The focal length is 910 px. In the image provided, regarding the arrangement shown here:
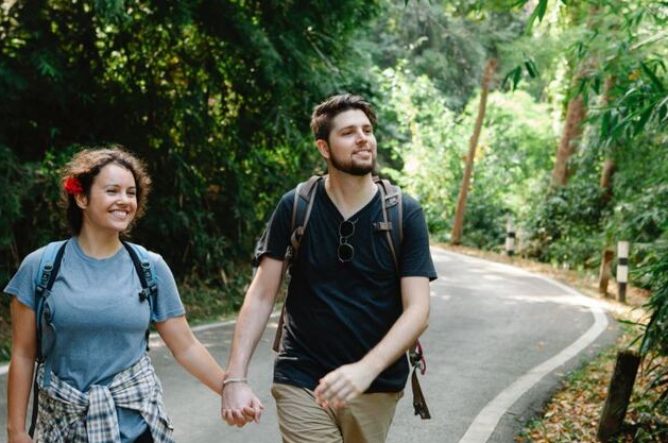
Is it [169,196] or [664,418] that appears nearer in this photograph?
[664,418]

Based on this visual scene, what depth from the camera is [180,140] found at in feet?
42.6

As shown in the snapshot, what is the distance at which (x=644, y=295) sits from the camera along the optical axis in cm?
1774

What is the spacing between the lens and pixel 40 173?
35.1 ft

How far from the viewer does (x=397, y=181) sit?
35.7 meters

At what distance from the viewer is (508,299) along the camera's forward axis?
50.5ft

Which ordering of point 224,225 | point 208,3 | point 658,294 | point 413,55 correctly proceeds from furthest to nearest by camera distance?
point 413,55
point 224,225
point 208,3
point 658,294

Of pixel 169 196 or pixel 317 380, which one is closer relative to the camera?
pixel 317 380

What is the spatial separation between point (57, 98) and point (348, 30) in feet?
14.9

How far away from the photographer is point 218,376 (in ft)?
11.5

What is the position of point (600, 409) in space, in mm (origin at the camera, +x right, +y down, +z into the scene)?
(2331, 1644, 7986)

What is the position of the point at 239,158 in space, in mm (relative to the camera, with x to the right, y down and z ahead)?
(-1421, -942, 13577)

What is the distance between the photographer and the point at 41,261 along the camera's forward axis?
3181 millimetres

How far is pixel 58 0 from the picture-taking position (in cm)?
1138

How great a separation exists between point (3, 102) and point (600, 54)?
30.2 feet

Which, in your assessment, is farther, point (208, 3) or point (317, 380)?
point (208, 3)

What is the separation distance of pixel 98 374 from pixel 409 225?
1330 mm

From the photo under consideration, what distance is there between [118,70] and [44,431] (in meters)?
9.79

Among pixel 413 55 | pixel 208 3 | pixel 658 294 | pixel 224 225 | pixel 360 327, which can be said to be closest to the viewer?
pixel 360 327

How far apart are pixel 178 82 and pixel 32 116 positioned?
2.22m

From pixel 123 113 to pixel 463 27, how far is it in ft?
77.7

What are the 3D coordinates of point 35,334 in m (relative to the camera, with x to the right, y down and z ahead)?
(-1.06, 0.40, 3.19)

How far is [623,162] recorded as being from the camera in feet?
65.8
